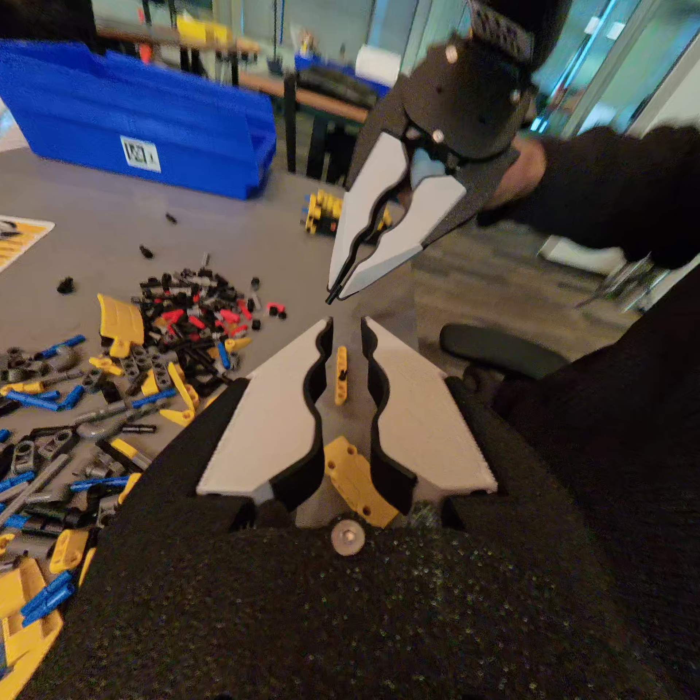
In this image, the depth of the point at (579,360) is roughly 300 mm.
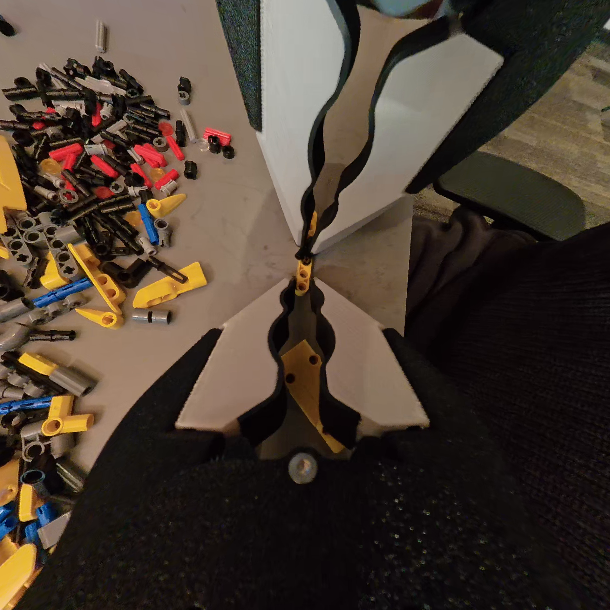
In this image, the depth of the black chair armrest at (515,194) is roughly 335 mm.
